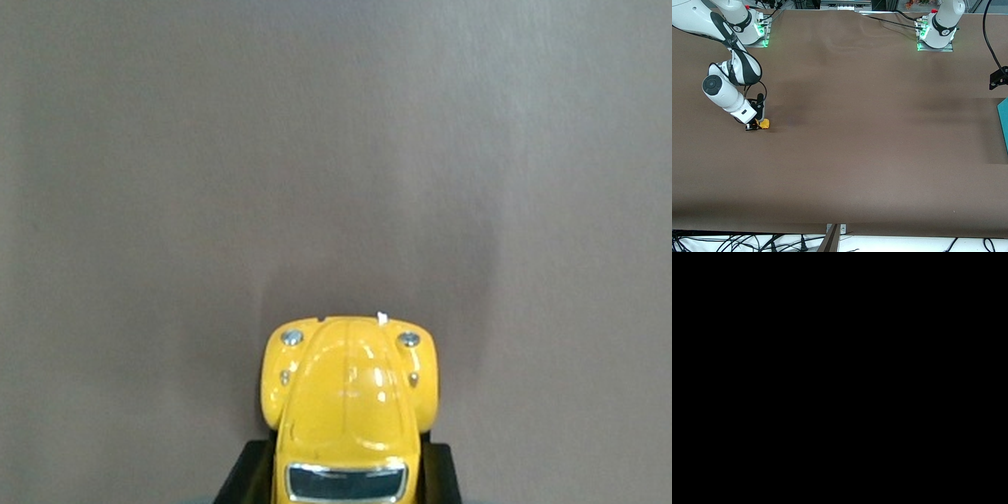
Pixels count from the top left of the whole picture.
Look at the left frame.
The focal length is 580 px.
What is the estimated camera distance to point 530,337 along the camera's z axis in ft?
0.54

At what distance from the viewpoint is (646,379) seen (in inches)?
6.44

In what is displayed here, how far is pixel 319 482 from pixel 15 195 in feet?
0.39

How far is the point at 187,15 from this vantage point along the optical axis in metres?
0.17

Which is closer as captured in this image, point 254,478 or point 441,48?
point 254,478

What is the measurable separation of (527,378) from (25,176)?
156 millimetres

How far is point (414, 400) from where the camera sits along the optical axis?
0.456ft

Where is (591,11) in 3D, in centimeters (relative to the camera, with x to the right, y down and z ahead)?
(7.4, -7.1, 16.3)

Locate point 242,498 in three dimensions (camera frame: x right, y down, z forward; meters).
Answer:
(-0.021, 0.055, 0.130)

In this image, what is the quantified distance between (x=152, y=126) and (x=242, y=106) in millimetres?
26

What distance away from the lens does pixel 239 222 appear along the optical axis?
168mm

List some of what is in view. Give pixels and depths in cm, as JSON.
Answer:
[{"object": "car", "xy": [346, 458], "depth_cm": 12.9}]

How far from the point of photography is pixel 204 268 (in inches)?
6.66

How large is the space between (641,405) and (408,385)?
7.9cm

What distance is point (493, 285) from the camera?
0.17 meters

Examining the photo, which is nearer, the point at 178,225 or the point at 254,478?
the point at 254,478

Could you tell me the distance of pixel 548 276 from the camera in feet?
0.54
